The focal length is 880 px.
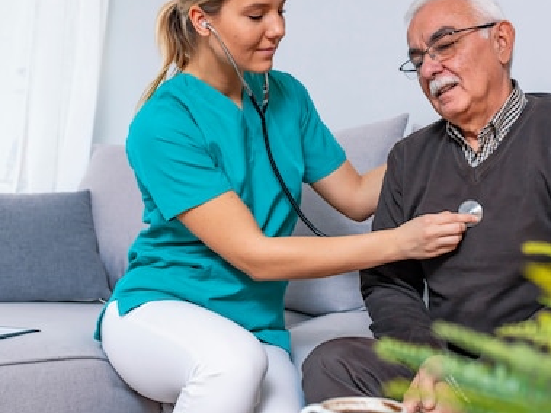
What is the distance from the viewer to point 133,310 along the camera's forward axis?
5.47 feet

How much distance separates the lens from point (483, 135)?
157 cm

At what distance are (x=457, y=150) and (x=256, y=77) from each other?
18.7 inches

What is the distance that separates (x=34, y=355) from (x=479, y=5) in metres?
1.04

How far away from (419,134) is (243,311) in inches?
19.1

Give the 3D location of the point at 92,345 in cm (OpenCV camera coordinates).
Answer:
(-37, 28, 180)

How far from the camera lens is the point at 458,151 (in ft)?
5.29

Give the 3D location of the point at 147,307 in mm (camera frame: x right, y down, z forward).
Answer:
(-234, 186, 1640)

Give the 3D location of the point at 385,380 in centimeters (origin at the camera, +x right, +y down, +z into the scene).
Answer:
(19, 29, 149)

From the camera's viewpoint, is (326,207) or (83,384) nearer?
(83,384)

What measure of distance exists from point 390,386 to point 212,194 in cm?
114

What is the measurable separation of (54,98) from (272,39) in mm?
1546

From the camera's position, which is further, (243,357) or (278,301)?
(278,301)

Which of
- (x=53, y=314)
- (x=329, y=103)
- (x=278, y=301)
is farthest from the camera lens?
(x=329, y=103)

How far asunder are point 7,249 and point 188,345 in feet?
3.51

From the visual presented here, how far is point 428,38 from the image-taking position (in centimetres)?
157

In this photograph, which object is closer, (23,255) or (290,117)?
(290,117)

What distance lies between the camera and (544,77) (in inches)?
86.5

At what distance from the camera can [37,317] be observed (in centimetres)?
209

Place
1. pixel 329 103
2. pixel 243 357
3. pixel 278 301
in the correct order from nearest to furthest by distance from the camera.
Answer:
pixel 243 357
pixel 278 301
pixel 329 103

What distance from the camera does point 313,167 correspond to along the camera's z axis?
1.91 meters

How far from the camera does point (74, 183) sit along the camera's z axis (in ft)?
10.2

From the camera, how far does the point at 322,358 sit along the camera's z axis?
1.52m
